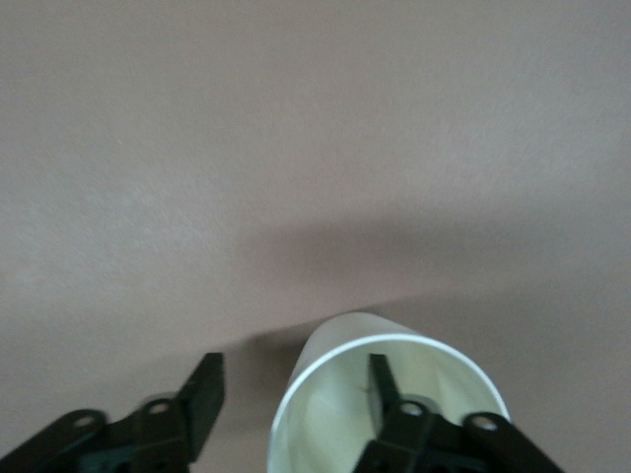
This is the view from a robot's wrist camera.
Input: State the gripper-frame displacement from the fingertips to the cup at column 330, row 419.
1: right by 1.6 cm, down by 3.1 cm, forward by 2.7 cm
2: right by 1.6 cm, up by 3.1 cm, forward by 2.7 cm
Output: 1
